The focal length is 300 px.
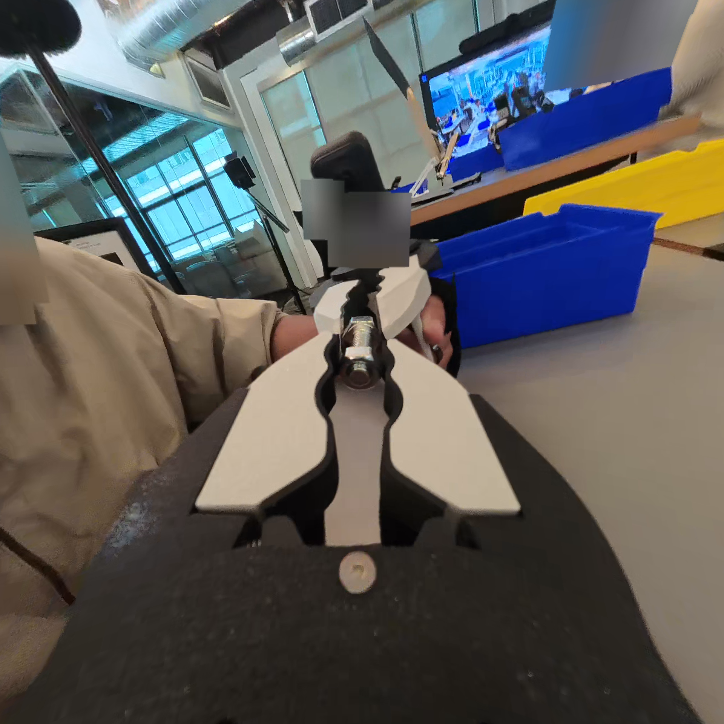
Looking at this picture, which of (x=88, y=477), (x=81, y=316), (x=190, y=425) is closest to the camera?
(x=88, y=477)

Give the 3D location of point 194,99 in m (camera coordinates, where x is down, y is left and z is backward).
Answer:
(-2.993, 1.908, -3.466)

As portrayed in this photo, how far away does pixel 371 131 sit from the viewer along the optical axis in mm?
4173

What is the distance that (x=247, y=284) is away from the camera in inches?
178.49

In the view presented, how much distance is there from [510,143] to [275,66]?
4723 mm

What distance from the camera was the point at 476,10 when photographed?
144.32 inches

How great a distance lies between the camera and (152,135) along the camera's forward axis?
12.156 feet

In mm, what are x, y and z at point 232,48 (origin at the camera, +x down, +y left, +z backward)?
(-3852, 1593, -3737)

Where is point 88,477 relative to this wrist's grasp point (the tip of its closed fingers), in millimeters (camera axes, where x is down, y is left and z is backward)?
(122, 265, -152)

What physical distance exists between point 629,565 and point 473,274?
0.266 meters

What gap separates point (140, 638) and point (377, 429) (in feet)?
0.900

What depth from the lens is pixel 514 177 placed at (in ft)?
2.135

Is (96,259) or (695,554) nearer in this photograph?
(695,554)

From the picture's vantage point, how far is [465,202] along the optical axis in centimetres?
68.5

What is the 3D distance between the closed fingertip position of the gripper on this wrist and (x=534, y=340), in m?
0.298

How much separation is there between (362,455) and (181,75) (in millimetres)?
4866

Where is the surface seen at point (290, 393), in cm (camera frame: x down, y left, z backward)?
(1.0, 2.2, -9.3)

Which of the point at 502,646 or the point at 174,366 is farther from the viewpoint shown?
the point at 174,366

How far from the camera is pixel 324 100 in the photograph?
4.254 metres

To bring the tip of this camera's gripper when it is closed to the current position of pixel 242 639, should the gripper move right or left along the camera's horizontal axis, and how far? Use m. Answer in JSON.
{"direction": "left", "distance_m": 0.016}

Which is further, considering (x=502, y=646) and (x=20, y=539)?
(x=20, y=539)

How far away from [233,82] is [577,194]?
5263mm

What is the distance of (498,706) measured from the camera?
0.122 feet

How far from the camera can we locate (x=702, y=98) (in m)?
0.848

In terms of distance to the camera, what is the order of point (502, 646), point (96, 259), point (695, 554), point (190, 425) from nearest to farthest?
point (502, 646) < point (695, 554) < point (96, 259) < point (190, 425)

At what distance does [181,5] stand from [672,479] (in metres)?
4.060

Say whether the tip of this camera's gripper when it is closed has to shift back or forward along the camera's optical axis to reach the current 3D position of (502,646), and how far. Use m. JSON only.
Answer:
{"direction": "back", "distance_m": 0.102}
